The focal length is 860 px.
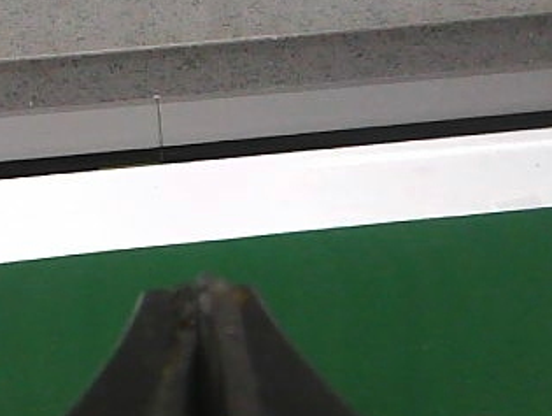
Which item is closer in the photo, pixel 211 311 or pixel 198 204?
pixel 211 311

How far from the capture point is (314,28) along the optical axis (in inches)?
22.40

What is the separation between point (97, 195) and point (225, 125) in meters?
0.104

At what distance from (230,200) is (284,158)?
6.2 centimetres

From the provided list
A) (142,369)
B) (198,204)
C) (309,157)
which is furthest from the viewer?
(309,157)

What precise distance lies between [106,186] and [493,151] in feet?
0.900

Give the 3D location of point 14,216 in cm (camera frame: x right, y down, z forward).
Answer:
(-17.5, 0.6, 56.6)

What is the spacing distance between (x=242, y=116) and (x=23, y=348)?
0.271 meters

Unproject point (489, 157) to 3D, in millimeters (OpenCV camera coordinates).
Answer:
(149, -36, 620)

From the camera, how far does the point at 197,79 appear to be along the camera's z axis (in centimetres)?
57.3

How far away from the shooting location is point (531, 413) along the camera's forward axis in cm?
36.2

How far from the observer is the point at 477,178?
0.602 metres

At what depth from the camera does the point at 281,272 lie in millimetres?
424

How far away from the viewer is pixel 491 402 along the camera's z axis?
365mm

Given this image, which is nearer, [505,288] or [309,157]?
[505,288]

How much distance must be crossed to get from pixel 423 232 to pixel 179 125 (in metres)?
0.222

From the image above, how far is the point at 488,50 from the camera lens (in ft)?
1.949

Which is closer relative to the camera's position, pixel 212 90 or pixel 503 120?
pixel 212 90

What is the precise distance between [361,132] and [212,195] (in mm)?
125

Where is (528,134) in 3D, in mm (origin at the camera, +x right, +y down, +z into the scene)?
(181, -54, 643)

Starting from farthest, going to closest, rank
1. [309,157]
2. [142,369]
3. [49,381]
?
1. [309,157]
2. [49,381]
3. [142,369]

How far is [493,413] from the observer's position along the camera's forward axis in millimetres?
362

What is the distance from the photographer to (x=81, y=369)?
0.376 metres
